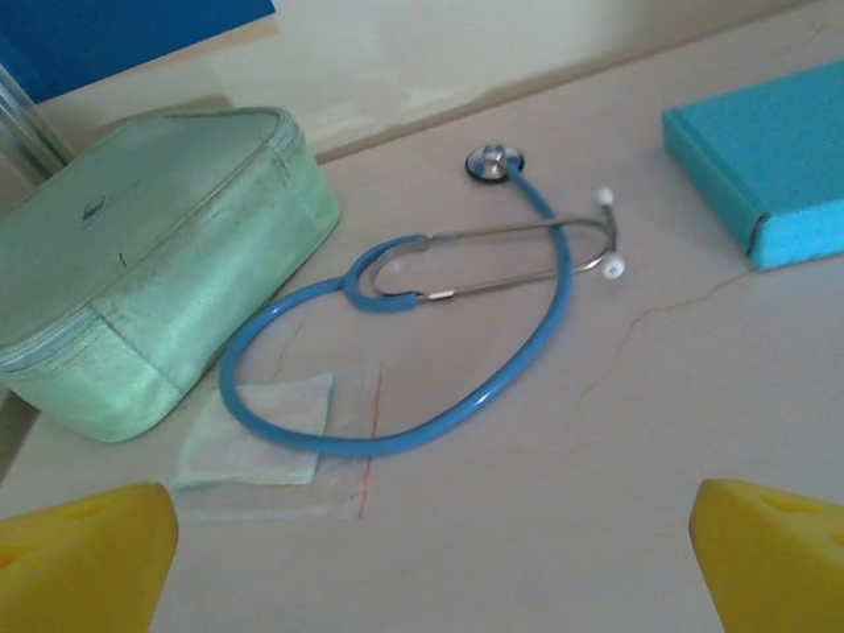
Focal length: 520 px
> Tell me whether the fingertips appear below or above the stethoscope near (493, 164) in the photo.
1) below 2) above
1
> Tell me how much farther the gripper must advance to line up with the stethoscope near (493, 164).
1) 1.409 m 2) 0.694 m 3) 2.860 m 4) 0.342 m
4
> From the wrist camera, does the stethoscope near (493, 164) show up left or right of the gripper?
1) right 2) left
1
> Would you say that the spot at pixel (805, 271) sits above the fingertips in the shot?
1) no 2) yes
2
